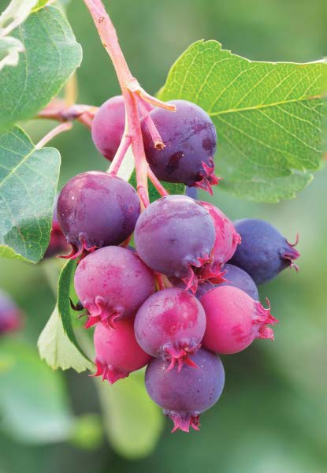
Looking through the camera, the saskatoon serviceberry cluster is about 151 millimetres away.
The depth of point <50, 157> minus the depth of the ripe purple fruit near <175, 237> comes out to 23 millimetres.
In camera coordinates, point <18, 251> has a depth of 167 millimetres.
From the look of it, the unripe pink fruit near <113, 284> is 151 millimetres from the camera.
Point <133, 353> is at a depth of 159 millimetres.
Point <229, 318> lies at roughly 158 millimetres from the camera.
